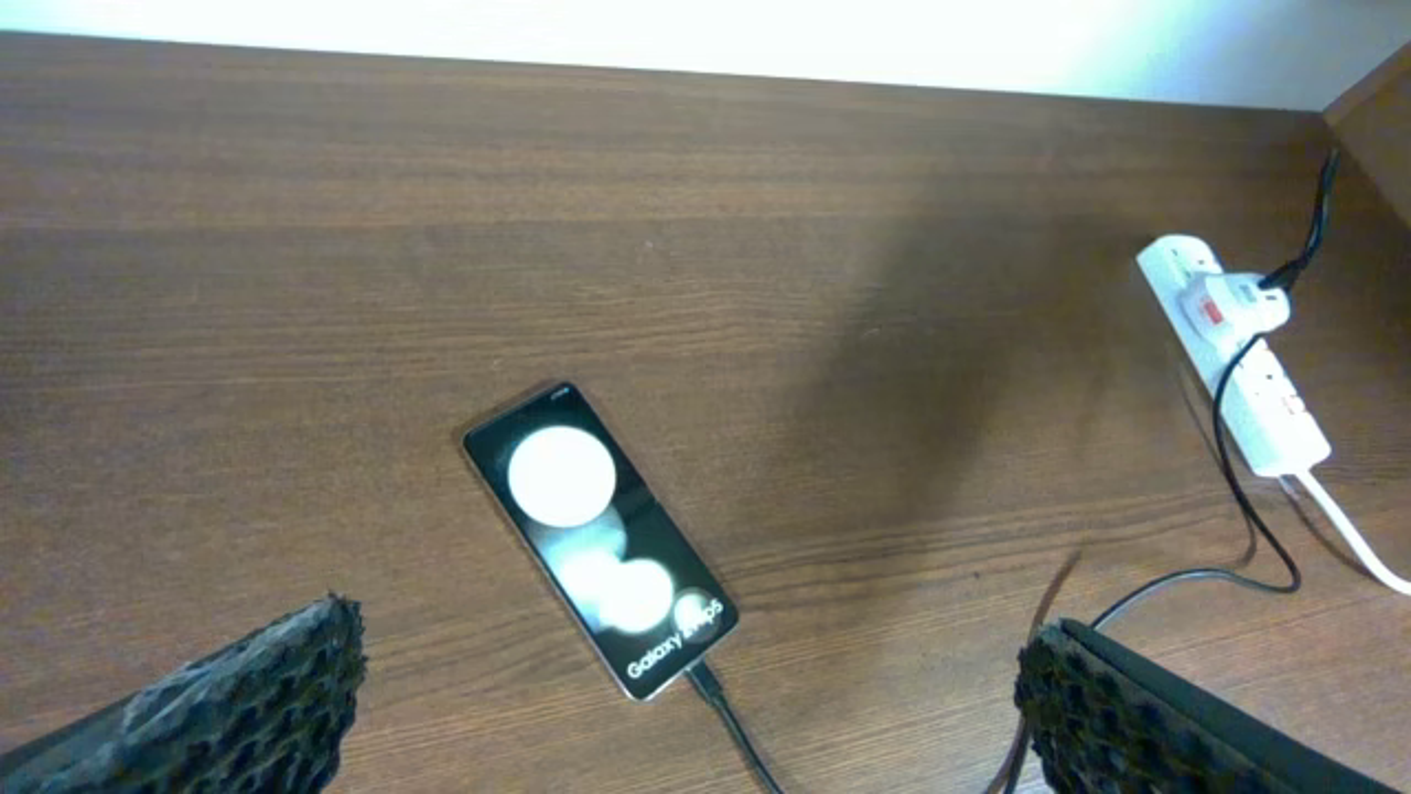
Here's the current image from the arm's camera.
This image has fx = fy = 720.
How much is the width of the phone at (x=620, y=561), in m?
0.068 meters

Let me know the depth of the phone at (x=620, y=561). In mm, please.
Somewhere near 374 millimeters.

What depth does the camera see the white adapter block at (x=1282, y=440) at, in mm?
Its depth is about 523 millimeters.

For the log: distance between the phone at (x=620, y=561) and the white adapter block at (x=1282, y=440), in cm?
roughly 49.6 centimeters

